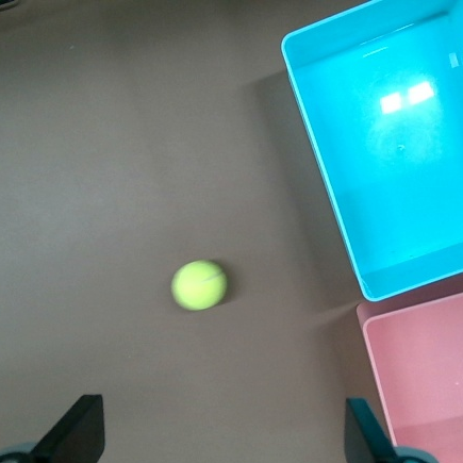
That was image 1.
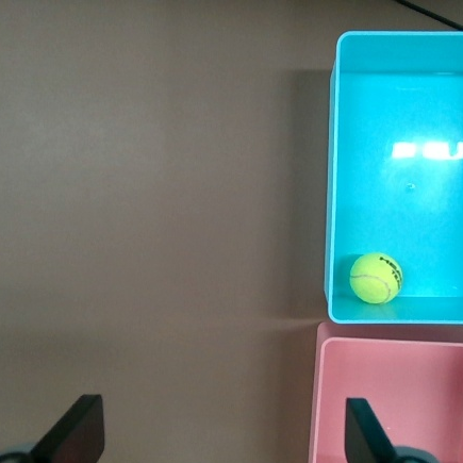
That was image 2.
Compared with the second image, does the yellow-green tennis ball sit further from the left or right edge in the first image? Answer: right
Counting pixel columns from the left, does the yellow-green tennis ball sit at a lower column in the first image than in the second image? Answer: yes
